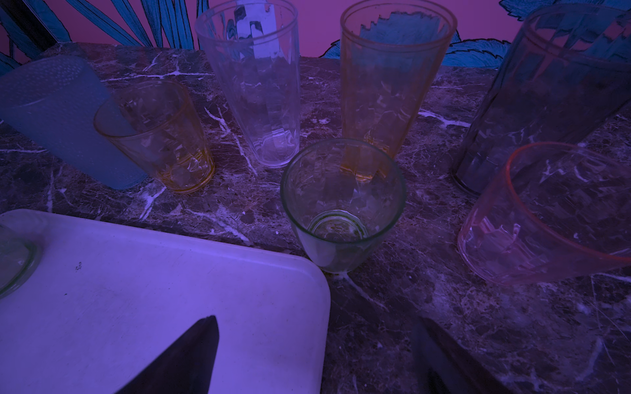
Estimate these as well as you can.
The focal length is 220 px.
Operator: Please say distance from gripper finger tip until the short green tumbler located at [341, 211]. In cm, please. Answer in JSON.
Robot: {"result_cm": 15.2}
